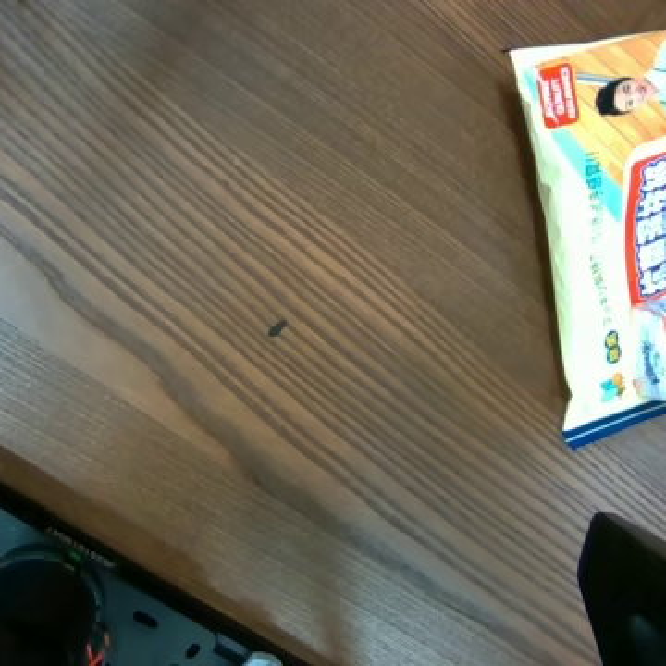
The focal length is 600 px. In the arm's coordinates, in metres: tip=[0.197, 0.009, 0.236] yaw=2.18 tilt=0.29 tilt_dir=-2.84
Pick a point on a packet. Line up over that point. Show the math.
Packet: at (628, 98)
Where the gripper would land: (241, 313)
Error right in the image ≈ 0.184 m
Error up in the image ≈ 0.112 m
Image right, in the arm's axes = (cos(yaw), sin(yaw)) = (cos(2.18), sin(2.18)) = (-0.572, 0.820)
Image up, in the arm's axes = (-sin(yaw), cos(yaw)) = (-0.820, -0.572)
Move = error right × image right + error up × image up = 0.184 × (-0.572, 0.820) + 0.112 × (-0.820, -0.572) = (-0.197, 0.087) m
Goal = tip + move = (0.197, 0.009) + (-0.197, 0.087) = (0.000, 0.096) m
Distance to move = √((-0.197)² + 0.087²) = 0.215 m
Lined up already (within 0.02 m)? 0.215 ≥ 0.02, so no
